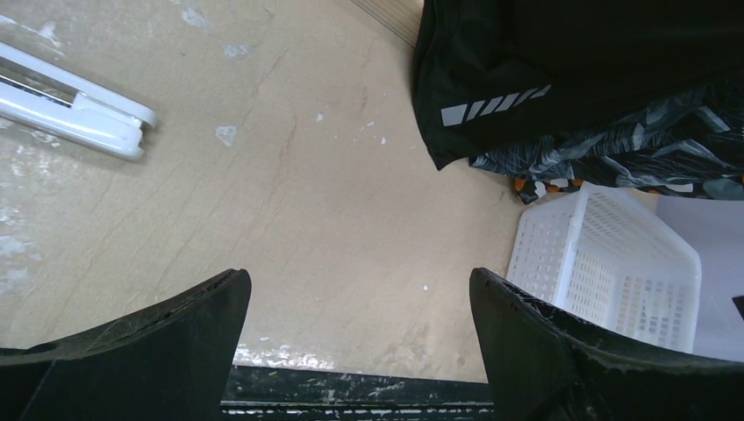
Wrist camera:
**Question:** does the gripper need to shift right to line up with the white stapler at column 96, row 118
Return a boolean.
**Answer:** False

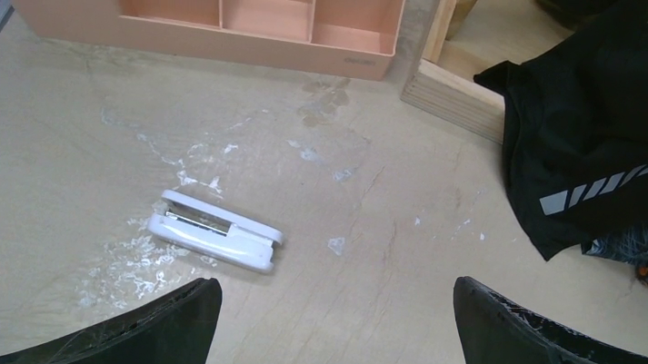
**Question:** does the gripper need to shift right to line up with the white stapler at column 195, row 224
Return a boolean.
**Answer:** False

